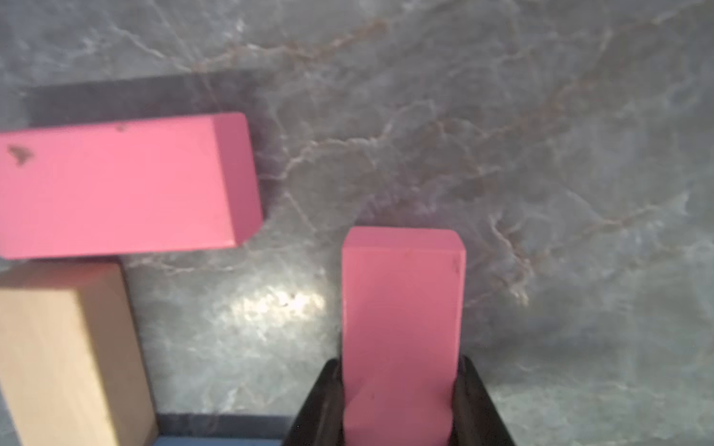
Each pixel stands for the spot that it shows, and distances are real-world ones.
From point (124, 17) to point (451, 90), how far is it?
0.08 metres

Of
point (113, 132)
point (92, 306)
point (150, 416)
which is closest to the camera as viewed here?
point (113, 132)

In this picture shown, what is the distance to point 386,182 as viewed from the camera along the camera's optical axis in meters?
0.08

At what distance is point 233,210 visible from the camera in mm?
78

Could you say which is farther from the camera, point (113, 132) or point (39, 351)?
point (39, 351)

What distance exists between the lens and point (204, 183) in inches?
2.96

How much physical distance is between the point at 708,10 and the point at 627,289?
66 mm

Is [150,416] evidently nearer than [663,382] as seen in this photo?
No

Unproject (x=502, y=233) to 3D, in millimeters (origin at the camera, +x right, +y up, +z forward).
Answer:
(40, -2, 84)

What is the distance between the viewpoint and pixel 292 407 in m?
0.11

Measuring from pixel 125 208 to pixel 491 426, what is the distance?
9.4cm

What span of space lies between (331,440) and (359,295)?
34 millimetres

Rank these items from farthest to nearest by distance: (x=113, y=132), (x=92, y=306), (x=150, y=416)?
1. (x=150, y=416)
2. (x=92, y=306)
3. (x=113, y=132)

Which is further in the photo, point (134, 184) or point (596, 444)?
point (596, 444)

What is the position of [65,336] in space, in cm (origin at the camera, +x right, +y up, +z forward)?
(-7.5, -2.7, 9.5)

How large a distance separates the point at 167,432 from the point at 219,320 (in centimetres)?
4.8

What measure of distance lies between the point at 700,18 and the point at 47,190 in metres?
0.15

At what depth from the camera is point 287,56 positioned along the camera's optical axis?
7.8cm

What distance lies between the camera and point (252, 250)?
0.10 meters

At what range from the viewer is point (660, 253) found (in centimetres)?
7.9

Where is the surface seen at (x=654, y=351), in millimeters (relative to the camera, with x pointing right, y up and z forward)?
(87, -35, 88)

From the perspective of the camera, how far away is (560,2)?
0.07 meters

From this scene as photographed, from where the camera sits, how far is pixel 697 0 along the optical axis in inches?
2.41
